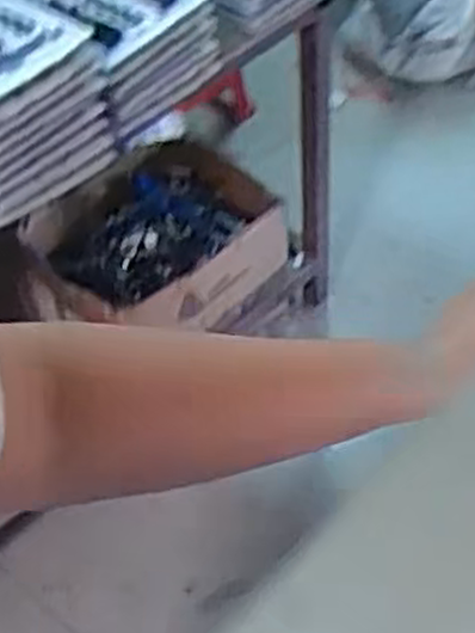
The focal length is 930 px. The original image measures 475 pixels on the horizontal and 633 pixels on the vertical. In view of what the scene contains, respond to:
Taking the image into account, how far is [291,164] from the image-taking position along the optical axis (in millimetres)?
1985

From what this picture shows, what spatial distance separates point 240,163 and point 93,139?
0.794 m

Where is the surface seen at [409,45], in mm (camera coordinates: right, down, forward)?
(471, -718, 2628)

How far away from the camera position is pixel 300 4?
1526mm

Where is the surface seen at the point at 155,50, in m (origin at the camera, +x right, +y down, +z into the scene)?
(-0.102, -0.335, 1.278)

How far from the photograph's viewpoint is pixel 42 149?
120.5 centimetres

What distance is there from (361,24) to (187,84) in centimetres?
149.7

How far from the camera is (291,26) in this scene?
155.7 centimetres

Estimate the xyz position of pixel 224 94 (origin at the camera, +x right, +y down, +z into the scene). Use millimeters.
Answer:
(-27, -575, 2599)

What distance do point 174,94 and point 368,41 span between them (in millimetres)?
1513

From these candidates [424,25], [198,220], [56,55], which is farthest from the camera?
[424,25]

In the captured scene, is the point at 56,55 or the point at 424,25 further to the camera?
the point at 424,25

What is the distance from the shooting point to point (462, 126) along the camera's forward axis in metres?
2.571

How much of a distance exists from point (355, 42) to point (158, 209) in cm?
104.8

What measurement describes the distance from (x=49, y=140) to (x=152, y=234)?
800 millimetres

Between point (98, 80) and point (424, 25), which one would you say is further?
point (424, 25)

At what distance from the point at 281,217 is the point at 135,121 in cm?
59.2

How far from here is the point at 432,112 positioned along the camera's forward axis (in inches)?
103.44

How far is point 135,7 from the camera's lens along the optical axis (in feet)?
4.304

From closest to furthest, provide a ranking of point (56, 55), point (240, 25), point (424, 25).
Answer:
point (56, 55), point (240, 25), point (424, 25)

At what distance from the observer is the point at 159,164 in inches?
80.27

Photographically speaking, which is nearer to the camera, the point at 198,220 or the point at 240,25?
the point at 240,25

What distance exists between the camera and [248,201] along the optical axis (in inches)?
78.26
